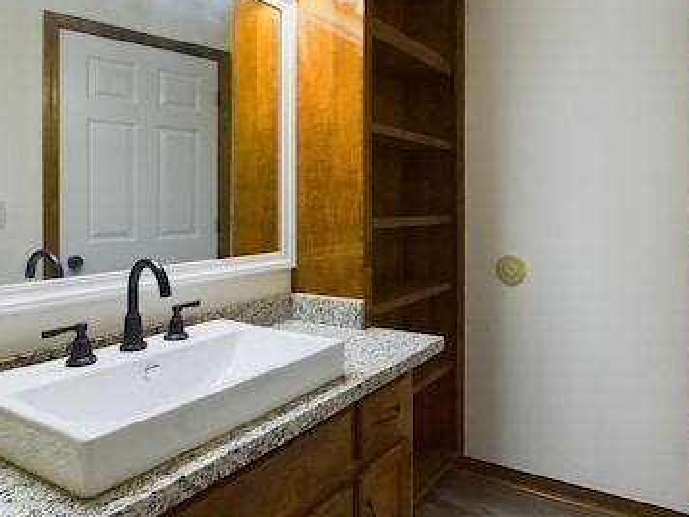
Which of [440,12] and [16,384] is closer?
[16,384]

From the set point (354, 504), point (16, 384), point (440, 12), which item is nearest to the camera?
point (16, 384)

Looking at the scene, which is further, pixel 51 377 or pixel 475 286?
pixel 475 286

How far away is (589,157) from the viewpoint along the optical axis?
177 centimetres

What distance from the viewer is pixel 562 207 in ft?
6.09

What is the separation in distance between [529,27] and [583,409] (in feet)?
5.32

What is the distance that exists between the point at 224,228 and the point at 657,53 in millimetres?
1668

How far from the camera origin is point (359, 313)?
157 centimetres

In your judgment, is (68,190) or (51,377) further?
(68,190)

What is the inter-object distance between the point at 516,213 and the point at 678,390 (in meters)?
0.92

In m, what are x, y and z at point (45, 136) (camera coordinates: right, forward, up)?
(-0.63, 1.16, 0.28)

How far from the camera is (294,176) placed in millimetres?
1687

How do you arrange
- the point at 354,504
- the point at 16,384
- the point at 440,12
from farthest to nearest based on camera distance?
the point at 440,12 → the point at 354,504 → the point at 16,384

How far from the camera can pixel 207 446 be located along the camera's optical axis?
85 centimetres

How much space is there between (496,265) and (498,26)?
3.48 ft

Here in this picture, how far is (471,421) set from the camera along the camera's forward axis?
221cm

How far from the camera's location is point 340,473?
1.11 meters

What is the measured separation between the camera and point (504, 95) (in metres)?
1.97

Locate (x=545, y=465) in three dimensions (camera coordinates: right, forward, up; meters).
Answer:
(0.88, 2.00, -0.88)

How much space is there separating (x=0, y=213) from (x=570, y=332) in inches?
72.8

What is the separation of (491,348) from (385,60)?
4.37 feet

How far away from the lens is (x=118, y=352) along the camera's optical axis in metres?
1.16

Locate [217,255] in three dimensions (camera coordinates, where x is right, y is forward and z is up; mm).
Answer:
(-358, 1528, 18)
